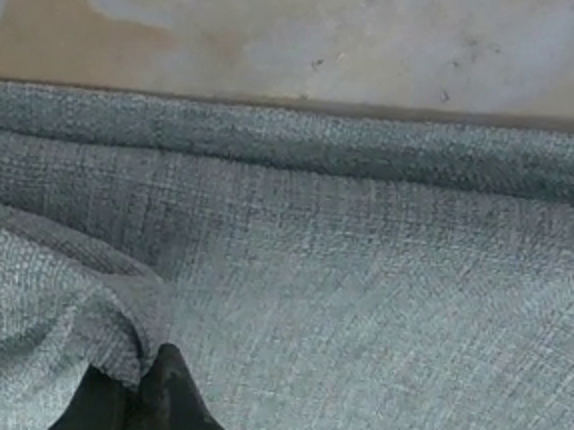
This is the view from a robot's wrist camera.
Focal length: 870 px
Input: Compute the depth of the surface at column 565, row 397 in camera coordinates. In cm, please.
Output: Around 19.9cm.
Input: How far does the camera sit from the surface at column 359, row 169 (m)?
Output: Around 0.163m.
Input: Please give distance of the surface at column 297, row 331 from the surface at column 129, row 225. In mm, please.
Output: Around 45mm.
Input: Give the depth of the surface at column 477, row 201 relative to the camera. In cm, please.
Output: Around 16.6cm.
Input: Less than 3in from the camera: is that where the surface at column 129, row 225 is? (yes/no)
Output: No.
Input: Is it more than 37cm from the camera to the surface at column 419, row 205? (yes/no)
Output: No.
